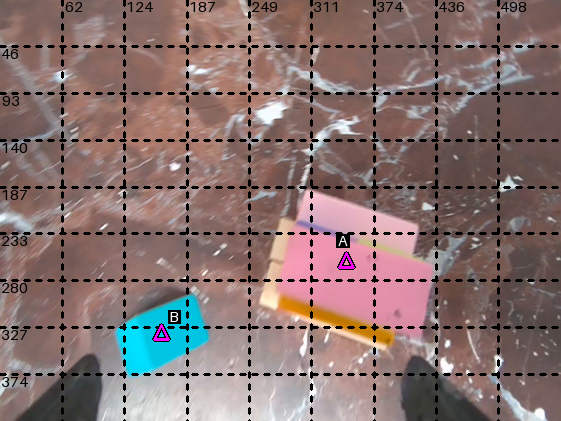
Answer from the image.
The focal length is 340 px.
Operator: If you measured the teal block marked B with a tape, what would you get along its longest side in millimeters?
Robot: 55
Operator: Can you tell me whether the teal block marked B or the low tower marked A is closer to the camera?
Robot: low tower
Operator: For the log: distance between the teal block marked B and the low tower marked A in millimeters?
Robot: 122
